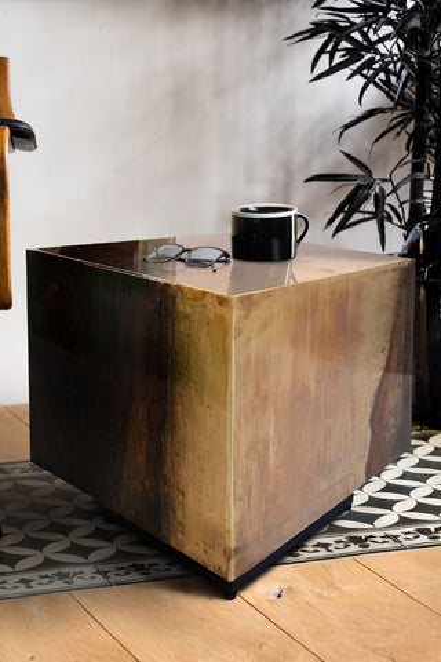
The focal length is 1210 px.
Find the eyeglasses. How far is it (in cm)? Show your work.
Position in the image: (189, 255)
Edges: (146, 255), (230, 257)
Size in the image = √((230 − 146)² + (257 − 255)²) = 84 px
Physical size ≈ 12.6 cm
Depth = focal length × physical size / size in the image = 1210 × 12.6 / 84 = 181.5 cm
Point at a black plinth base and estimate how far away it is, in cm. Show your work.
Position in the image: (280, 552)
Edges: (222, 592), (352, 501)
Size in the image = √((352 − 222)² + (592 − 501)²) = 159 px
Physical size ≈ 22.5 cm
Depth = focal length × physical size / size in the image = 1210 × 22.5 / 159 = 171.2 cm
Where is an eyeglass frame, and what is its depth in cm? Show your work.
Position in the image: (188, 258)
Edges: (142, 258), (230, 257)
Size in the image = √((230 − 142)² + (258 − 257)²) = 88 px
Physical size ≈ 13.3 cm
Depth = focal length × physical size / size in the image = 1210 × 13.3 / 88 = 182.9 cm
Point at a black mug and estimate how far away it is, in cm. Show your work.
Position in the image: (266, 232)
Edges: (232, 235), (308, 228)
Size in the image = √((308 − 232)² + (235 − 228)²) = 76 px
Physical size ≈ 11.5 cm
Depth = focal length × physical size / size in the image = 1210 × 11.5 / 76 = 183.1 cm
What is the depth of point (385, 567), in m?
1.834
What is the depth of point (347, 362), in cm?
181.7
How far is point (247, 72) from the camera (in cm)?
266.6
